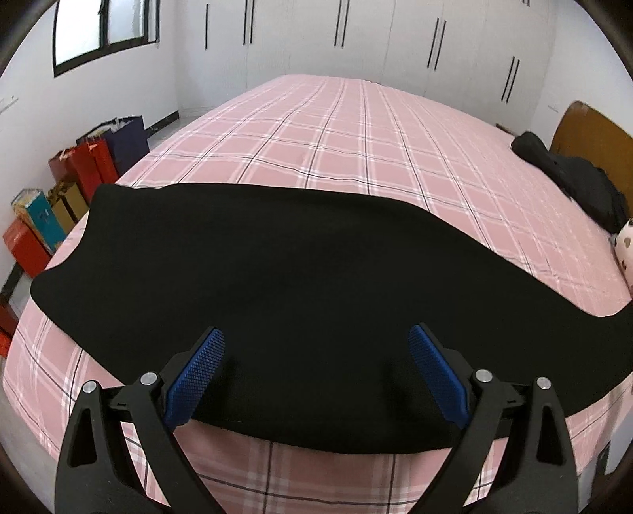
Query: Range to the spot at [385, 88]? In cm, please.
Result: 99.7
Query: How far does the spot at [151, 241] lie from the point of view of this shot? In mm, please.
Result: 210
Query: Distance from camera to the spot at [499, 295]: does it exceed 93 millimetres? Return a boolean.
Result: True
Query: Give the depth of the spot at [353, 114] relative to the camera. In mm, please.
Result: 561
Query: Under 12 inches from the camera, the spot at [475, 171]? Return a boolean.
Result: False
